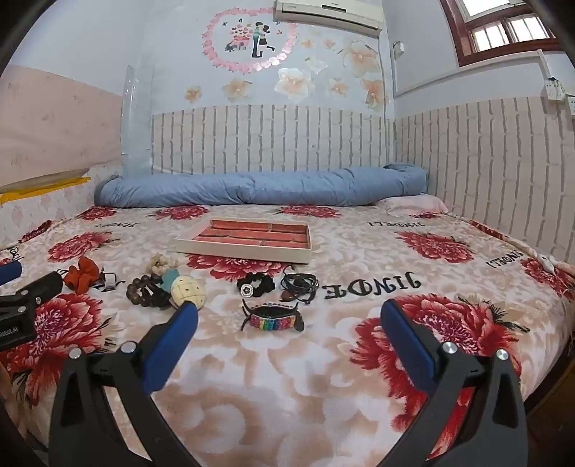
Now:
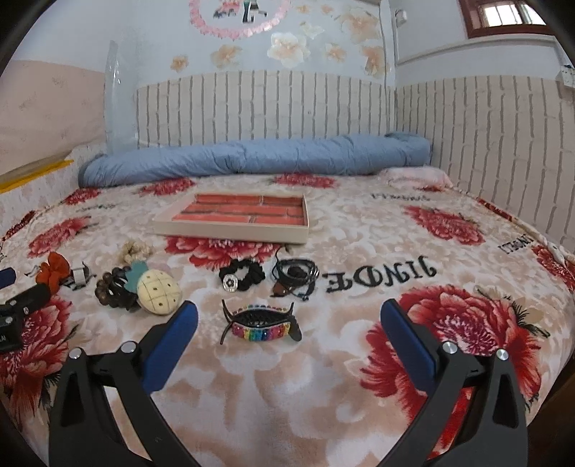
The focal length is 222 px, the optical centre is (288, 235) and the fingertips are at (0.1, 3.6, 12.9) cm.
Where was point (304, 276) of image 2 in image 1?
[307, 286]
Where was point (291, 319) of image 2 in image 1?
[296, 313]
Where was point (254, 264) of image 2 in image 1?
[266, 277]
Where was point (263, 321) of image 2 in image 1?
[274, 315]
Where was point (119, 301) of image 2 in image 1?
[151, 301]
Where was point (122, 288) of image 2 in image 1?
[157, 289]
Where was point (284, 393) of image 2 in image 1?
[290, 364]
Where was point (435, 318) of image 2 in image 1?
[414, 316]
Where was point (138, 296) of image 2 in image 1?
[172, 295]
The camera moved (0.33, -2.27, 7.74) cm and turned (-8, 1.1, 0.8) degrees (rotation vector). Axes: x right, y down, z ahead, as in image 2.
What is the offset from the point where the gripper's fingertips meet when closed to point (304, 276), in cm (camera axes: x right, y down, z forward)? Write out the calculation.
In image 1: (307, 286)
Lens distortion: small
With the camera's turn undone = (307, 286) rotated by (8, -1.1, -0.8) degrees = (303, 254)
Parallax in y = 254 - 276 = -22 px
Pixels from centre = 254 - 235 = 19 px
Depth = (focal length * move down - pixels from centre * move ahead) / parallax = (222 * (-2.27) - 19 * 7.74) / (-22) = (-503.94 - 147.06) / (-22) = -651 / (-22) = 29.6 cm
Right of the camera = (x - centre x) * depth / focal length = (304 - 288) * 29.6 / 222 = 2.1 cm
Down from the camera = (y - centre y) * depth / focal length = (276 - 235) * 29.6 / 222 = 5.5 cm
From the fingertips = (right, down, depth) - fingertips = (2.1, 5.5, 29.6) - (0.1, 3.6, 12.9) = (2.0, 1.9, 16.7) cm
Would the fingertips close on that exact spot? no
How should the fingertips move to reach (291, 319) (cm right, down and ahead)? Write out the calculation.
In image 1: (296, 313)
Lens distortion: small
With the camera's turn undone = (296, 313) rotated by (8, -1.1, -0.8) degrees = (292, 279)
Parallax in y = 279 - 319 = -40 px
Pixels from centre = 279 - 235 = 44 px
Depth = (focal length * move down - pixels from centre * move ahead) / parallax = (222 * (-2.27) - 44 * 7.74) / (-40) = (-503.94 - 340.56) / (-40) = -844.5 / (-40) = 21.1 cm
Right of the camera ≈ 0.3 cm
Down from the camera ≈ 8.4 cm
From the fingertips = (right, down, depth) - fingertips = (0.3, 8.4, 21.1) - (0.1, 3.6, 12.9) = (0.2, 4.8, 8.2) cm
Would the fingertips close on that exact spot? no
